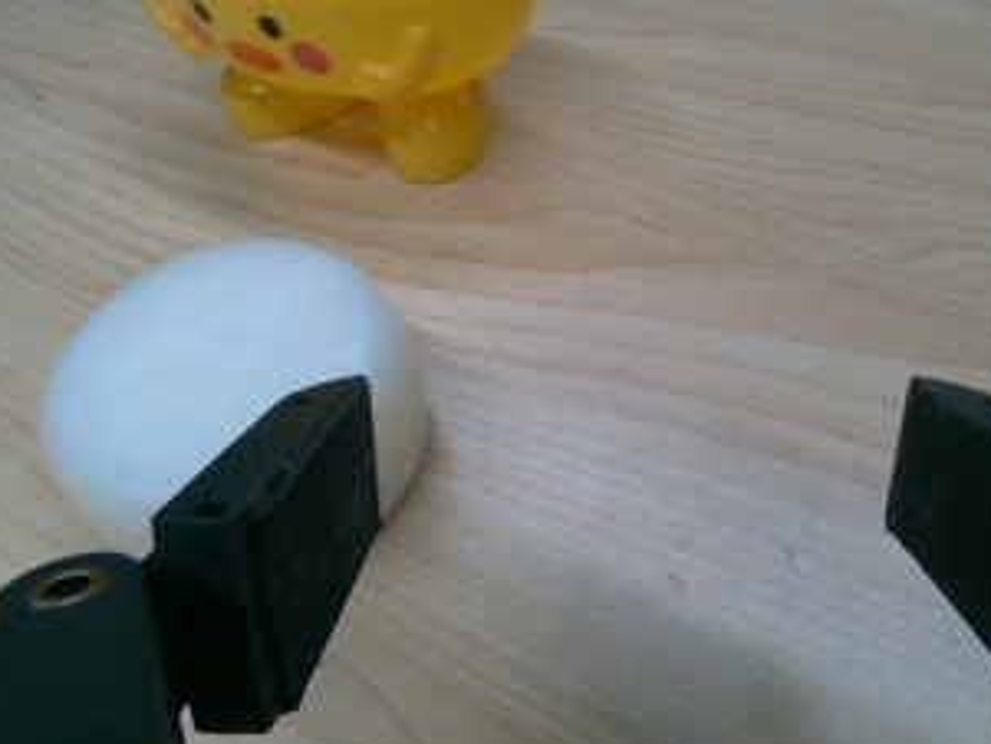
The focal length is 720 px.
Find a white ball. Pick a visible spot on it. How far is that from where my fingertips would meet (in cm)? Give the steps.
Where the fingertips would meet: pixel (631, 436), depth: about 11.2 cm
White ball: pixel (255, 320), depth: about 12.6 cm
Ahead = object depth - fingertip depth = 12.6 - 11.2 = 1.4 cm
Right of the fingertips: about -6.5 cm
Down from the fingertips: about -2.0 cm
Total distance = sqrt(ahead^2 + right^2 + down^2) = sqrt(1.4^2 + (-6.5)^2 + (-2.0)^2) = 6.9 cm
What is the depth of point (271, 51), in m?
0.173
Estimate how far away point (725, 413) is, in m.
0.158
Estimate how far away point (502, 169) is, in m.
0.208
